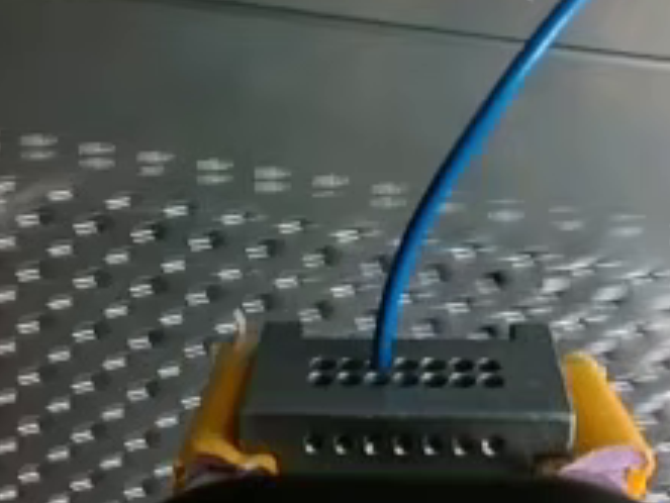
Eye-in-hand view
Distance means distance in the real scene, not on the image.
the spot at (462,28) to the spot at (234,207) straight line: 0.097 metres
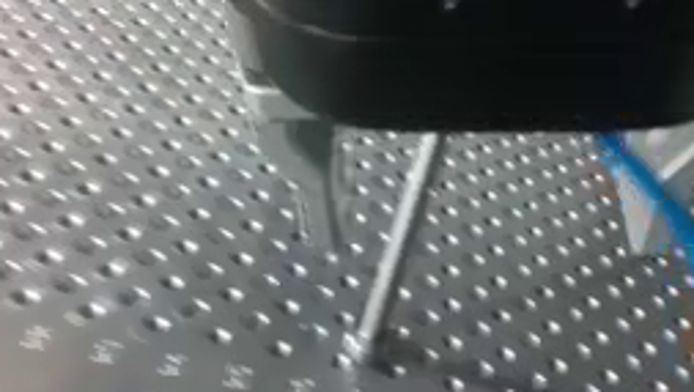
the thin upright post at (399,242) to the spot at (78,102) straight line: 0.176 metres
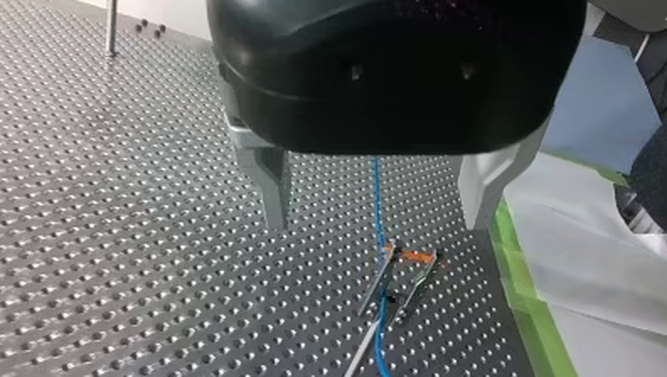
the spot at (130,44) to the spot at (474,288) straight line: 0.602 metres
